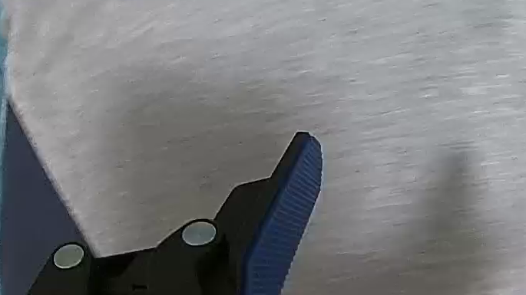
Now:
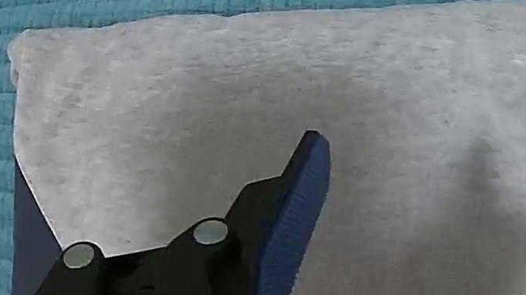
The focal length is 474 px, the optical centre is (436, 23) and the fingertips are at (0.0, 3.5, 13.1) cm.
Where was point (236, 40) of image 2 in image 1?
out of view
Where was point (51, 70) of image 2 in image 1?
[45, 10]
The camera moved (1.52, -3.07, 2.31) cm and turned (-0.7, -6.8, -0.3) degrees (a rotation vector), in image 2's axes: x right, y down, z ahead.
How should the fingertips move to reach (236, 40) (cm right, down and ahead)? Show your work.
In image 1: out of view, so can't triangulate
Depth by eye ≈ 20.7 cm
Right of the camera ≈ -9.3 cm
Down from the camera ≈ 0.8 cm
From the fingertips = (right, down, depth) − fingertips = (-9.3, 0.8, 20.7) − (0.0, 3.5, 13.1) = (-9.3, -2.7, 7.6) cm
Between the fingers? no
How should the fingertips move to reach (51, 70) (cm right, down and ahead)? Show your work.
In image 1: (45, 10)
Lens distortion: large, but it mostly cancels out here
Corrected for the turn = (45, 10) rotated by (0.7, 6.8, 0.3) degrees = (131, 4)
Disparity in x = 131 − 51 = 80 px
Pixels from centre = 131 − 436 = -305 px
Depth = (focal length × move right − pixels from centre × move ahead) ÷ disparity = (474 × 1.52 − (-305) × 2.31) ÷ 80 = (720.48 − (-704.55)) ÷ 80 = 1425.03 ÷ 80 = 17.8 cm
Right of the camera ≈ -19.4 cm
Down from the camera ≈ 2.3 cm
From the fingertips = (right, down, depth) − fingertips = (-19.4, 2.3, 17.8) − (0.0, 3.5, 13.1) = (-19.4, -1.2, 4.7) cm
Between the fingers? no
